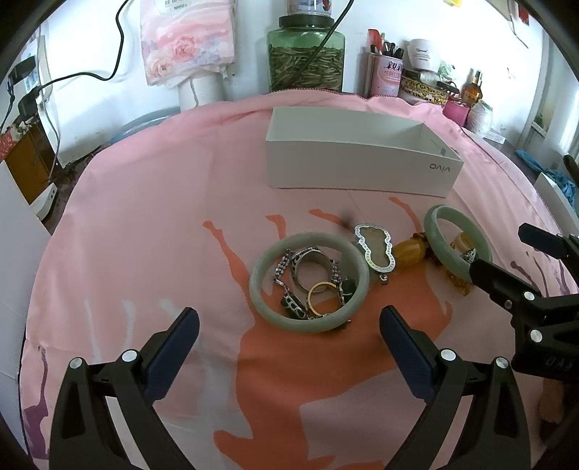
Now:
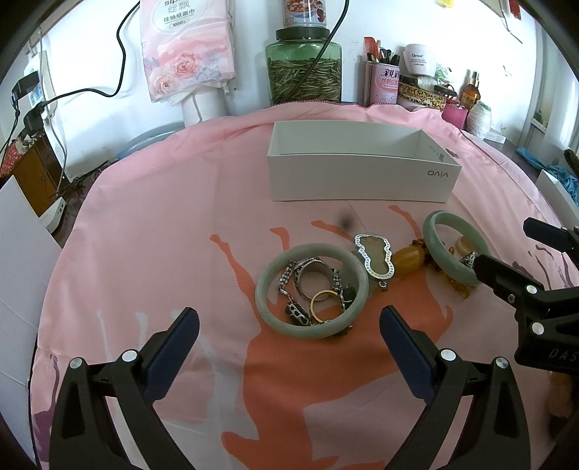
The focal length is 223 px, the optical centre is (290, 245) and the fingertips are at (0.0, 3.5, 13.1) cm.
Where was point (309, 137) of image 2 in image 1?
[309, 124]
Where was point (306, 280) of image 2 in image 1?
[303, 271]
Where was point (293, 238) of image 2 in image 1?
[289, 226]
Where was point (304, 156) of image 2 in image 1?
[304, 140]
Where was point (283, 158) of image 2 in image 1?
[281, 143]
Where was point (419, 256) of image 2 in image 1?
[420, 249]
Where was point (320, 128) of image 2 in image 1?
[320, 116]
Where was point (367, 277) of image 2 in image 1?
[367, 269]
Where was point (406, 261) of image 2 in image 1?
[406, 254]
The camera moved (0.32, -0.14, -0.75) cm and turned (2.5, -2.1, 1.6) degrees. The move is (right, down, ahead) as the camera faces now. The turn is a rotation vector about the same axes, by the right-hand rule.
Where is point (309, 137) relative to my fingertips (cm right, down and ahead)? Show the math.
Match in image 1: (309, 124)
Lens distortion: too large to triangulate
Depth ≈ 22.6 cm
Right of the camera ≈ 2.2 cm
Down from the camera ≈ -12.0 cm
From the fingertips = (right, down, depth) − fingertips = (2.2, -12.0, 22.6) − (0.0, 3.5, 13.1) = (2.2, -15.5, 9.5) cm
Between the fingers? no
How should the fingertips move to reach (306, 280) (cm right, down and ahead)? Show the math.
Match in image 1: (303, 271)
Lens distortion: small
With the camera's turn undone = (303, 271) rotated by (-2.5, 2.1, -1.6) degrees = (312, 281)
Disparity in x = 312 − 306 = 6 px, too small to triangulate
Depth ≈ 14.6 cm
Right of the camera = (x − centre x) × depth ÷ focal length = (306 − 290) × 14.6 ÷ 223 = 1.0 cm
Down from the camera = (y − centre y) × depth ÷ focal length = (280 − 245) × 14.6 ÷ 223 = 2.3 cm
From the fingertips = (right, down, depth) − fingertips = (1.0, 2.3, 14.6) − (0.0, 3.5, 13.1) = (1.0, -1.2, 1.5) cm
Between the fingers? no
